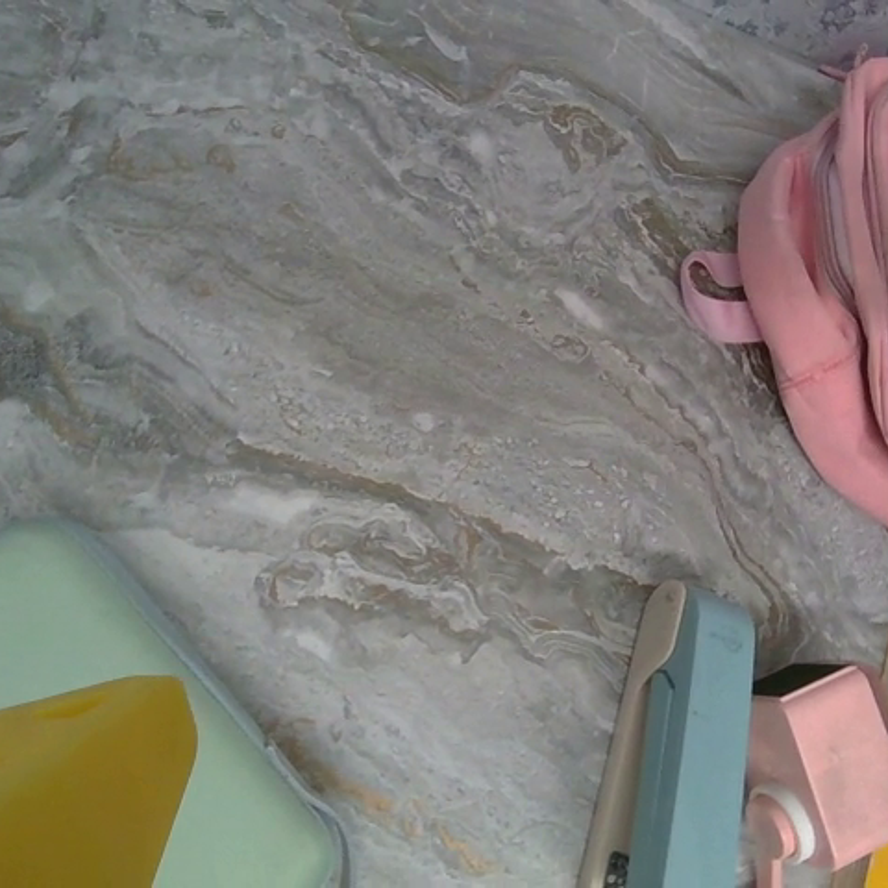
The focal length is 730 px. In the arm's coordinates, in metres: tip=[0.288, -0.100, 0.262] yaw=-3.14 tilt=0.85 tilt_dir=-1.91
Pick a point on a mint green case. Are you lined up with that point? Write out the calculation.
Mint green case: pixel (102, 631)
Going straight down, the gripper lands at: (344, 704)
Error right in the picture ≈ -0.088 m
Error up in the picture ≈ 0.024 m
Picture right, in the arm's axes = (cos(yaw), sin(yaw)) = (cos(-3.14), sin(-3.14)) = (-1.000, -0.002)
Picture up, in the arm's axes = (-sin(yaw), cos(yaw)) = (0.002, -1.000)
Move = error right × picture right + error up × picture up = -0.088 × (-1.000, -0.002) + 0.024 × (0.002, -1.000) = (0.088, -0.024) m
New position = tip + move = (0.288, -0.100) + (0.088, -0.024) = (0.376, -0.124) m
Distance to move = √(0.088² + (-0.024)²) = 0.091 m
Lined up (within 0.02 m)? 0.091 ≥ 0.02, so no
